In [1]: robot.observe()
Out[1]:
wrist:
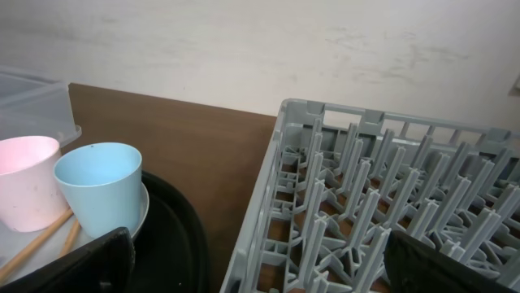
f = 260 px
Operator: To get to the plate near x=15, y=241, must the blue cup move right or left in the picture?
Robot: left
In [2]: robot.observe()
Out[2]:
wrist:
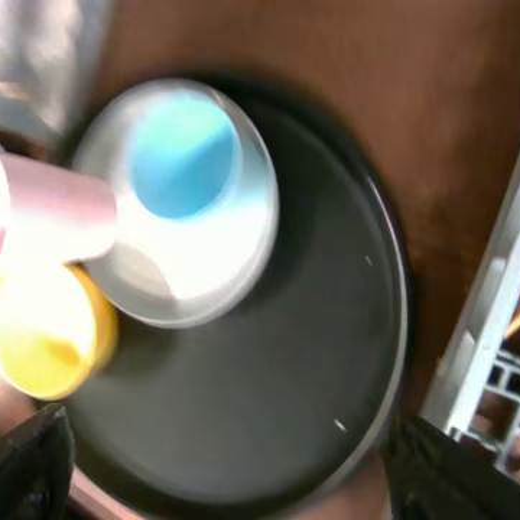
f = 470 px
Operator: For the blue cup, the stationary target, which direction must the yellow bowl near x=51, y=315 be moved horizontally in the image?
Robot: right
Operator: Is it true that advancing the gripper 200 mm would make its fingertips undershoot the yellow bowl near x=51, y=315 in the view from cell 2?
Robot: yes
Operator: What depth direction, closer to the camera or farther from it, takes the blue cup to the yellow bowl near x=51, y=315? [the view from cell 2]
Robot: farther
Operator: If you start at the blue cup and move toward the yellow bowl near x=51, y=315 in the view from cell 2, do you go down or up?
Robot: down
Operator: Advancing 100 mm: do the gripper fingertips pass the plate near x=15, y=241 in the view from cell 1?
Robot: no
